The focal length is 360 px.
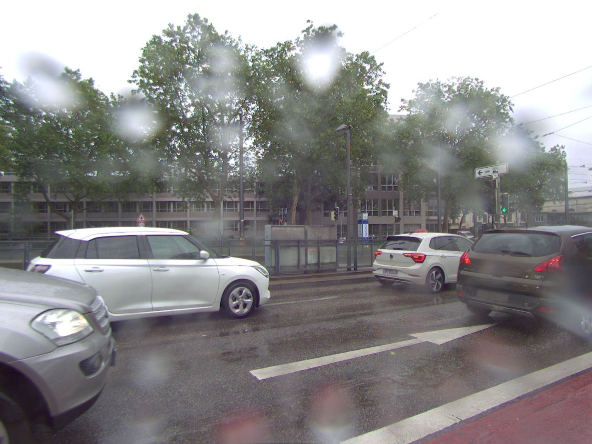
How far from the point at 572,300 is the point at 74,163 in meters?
54.3

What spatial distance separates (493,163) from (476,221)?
40.0 feet

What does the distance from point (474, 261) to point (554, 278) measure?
3.35 feet

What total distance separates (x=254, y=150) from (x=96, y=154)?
2029 centimetres

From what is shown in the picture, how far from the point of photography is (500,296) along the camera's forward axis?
547 centimetres

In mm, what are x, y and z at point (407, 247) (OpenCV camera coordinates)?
(2727, 600, 9019)

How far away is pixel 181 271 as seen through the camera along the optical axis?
5560 millimetres

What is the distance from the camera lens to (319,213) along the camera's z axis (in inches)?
2447

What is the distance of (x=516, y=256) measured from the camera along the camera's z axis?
5419mm

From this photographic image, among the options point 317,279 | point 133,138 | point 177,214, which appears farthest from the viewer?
point 177,214

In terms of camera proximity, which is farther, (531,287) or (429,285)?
(429,285)

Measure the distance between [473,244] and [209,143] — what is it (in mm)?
28814

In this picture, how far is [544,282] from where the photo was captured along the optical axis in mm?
5152

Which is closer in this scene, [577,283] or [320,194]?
[577,283]

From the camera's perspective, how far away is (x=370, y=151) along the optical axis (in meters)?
43.8

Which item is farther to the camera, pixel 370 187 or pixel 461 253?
pixel 370 187

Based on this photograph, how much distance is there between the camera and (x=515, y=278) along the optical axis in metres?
5.44

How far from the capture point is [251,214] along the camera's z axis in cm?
6090

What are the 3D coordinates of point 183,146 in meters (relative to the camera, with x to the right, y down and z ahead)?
(-9.92, -6.41, 31.82)

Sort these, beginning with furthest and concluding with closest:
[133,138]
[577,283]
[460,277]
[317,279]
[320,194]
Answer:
[320,194] → [133,138] → [317,279] → [460,277] → [577,283]

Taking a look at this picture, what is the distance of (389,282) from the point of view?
919cm

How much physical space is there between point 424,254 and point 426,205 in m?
56.6

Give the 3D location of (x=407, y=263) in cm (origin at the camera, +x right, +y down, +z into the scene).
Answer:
(266, 97, 879)
